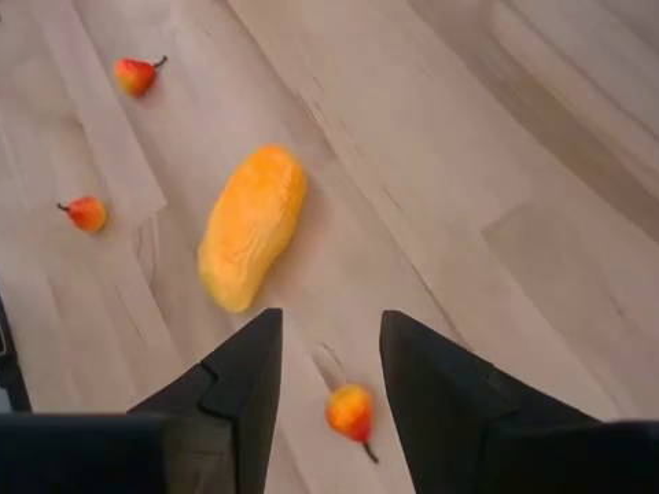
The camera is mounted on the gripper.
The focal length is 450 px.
Q1. Please tell me the depth of the surface at (x=59, y=45) as seen from the camera.
A1. 0.460 m

Q2. How far is the oblong yellow fruit at (x=251, y=228) from where the picture was taken?
A2. 0.292 m

Q3. Looking at this photo, what's the depth of the surface at (x=29, y=279)?
A3. 0.396 m

Q4. The surface at (x=566, y=286) vs the surface at (x=80, y=96): is the first one farther from the camera?
A4. No

Q5. Camera distance of the surface at (x=618, y=140)?
A5. 0.288 m

Q6. How far from the surface at (x=80, y=96) is the oblong yellow fruit at (x=251, y=228)?
A6. 0.282 m

